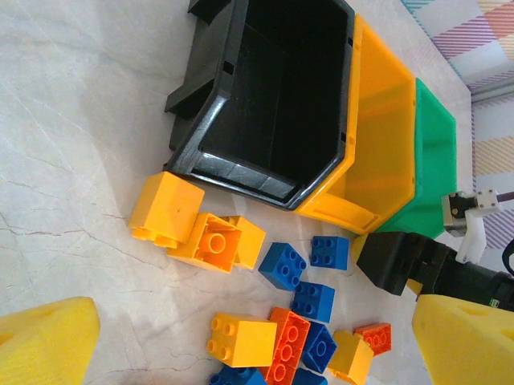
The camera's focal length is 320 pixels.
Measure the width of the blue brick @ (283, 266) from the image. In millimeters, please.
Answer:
about 35 mm
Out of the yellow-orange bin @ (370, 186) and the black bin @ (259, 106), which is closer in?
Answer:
the black bin
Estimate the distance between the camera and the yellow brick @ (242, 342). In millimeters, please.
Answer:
about 226 mm
